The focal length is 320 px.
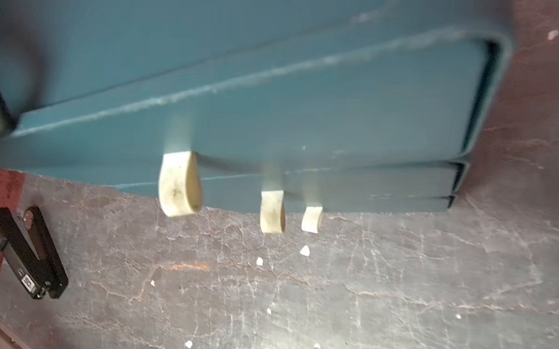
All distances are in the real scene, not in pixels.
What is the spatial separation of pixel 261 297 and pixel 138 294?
16.8 cm

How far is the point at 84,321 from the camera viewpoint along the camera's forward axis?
0.405 meters

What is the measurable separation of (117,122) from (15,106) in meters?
0.057

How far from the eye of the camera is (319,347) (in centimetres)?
26.4

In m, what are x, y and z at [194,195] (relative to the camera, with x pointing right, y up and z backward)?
(-0.028, -0.007, -0.105)

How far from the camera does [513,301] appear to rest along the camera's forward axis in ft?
0.698

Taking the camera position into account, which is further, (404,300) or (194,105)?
(404,300)

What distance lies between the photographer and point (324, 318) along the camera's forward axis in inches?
10.52

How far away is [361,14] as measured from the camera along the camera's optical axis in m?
0.057

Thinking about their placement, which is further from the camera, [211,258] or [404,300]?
[211,258]

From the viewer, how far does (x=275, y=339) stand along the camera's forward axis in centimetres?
28.4

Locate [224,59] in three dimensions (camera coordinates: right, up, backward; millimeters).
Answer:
(-11, 21, -66)

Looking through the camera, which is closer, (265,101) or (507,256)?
(265,101)

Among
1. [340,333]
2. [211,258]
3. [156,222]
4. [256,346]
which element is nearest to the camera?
[340,333]

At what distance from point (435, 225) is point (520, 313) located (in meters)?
0.075

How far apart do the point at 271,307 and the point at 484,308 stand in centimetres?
17.1

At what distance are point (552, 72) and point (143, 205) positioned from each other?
16.26 inches

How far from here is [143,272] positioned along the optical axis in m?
0.375

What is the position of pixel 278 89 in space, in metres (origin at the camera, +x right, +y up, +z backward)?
(0.000, 0.016, -0.065)

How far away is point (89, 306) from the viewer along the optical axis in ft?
1.336

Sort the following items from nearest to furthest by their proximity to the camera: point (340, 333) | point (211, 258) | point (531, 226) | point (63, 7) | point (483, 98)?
point (483, 98) < point (63, 7) < point (531, 226) < point (340, 333) < point (211, 258)

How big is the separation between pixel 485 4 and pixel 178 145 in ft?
0.275

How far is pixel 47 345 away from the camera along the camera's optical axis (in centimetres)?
43.2
